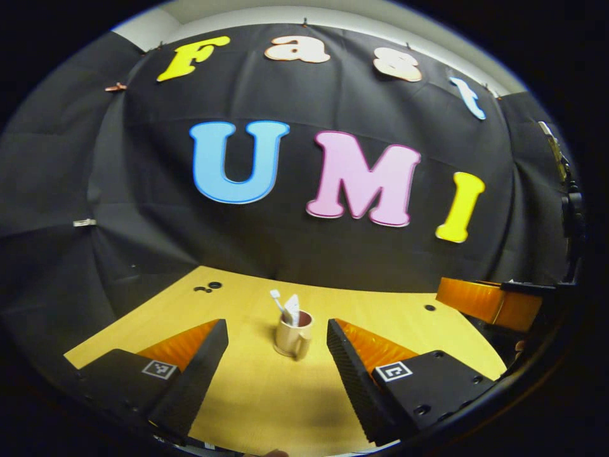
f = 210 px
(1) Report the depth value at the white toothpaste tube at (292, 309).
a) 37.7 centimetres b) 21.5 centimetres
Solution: a
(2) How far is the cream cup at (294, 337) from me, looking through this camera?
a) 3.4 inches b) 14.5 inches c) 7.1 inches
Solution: b
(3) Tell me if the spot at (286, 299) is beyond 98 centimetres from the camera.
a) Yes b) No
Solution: b
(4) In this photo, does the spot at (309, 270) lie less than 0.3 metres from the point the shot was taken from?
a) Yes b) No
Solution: b
